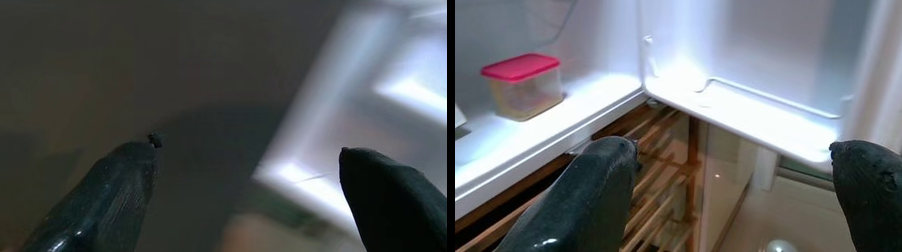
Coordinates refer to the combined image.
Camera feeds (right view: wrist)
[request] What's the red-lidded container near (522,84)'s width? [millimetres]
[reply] 92 mm
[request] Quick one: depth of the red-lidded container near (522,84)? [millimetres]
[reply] 411 mm
